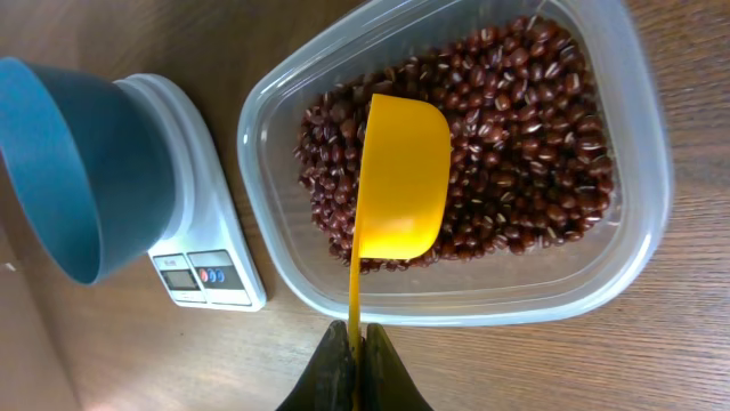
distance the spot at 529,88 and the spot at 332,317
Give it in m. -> 0.217 metres
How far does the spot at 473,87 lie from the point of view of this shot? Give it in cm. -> 15.2 centimetres
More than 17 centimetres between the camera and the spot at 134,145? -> yes
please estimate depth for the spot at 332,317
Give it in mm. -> 289 millimetres
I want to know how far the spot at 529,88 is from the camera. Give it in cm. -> 13.9 centimetres
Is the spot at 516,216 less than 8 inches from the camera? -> yes
